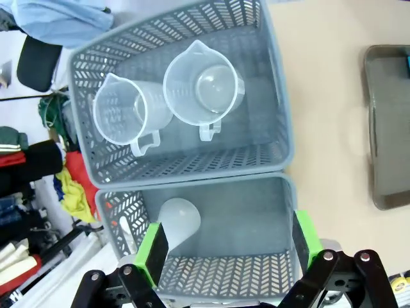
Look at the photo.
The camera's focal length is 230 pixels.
[request] The translucent white conical flask near <180, 221> is how far from the camera? (Unit: cm)
[reply] around 39.9 centimeters
[request] please estimate depth for the point at <58, 49>
(Unit: cm)
[reply] around 104.4 centimeters
[request] How far away does the point at <26, 249> sit from the point where this was shot? (Unit: cm)
[reply] around 97.9 centimeters
[request] Measure the straight-line distance from the translucent white conical flask near <180, 221> to the point at <255, 214>. (Unit: cm)
[reply] around 13.9 centimeters
[request] Looking at this photo, what's the depth of the point at <361, 202>? (Unit: cm)
[reply] around 36.5 centimeters
[request] Can you tell if the point at <255, 214> is closer to the camera than the point at <18, 219>? Reply YES or NO.
[reply] YES
[request] I'd like the distance from the camera to the point at <21, 68>. (Unit: cm)
[reply] around 110.3 centimeters
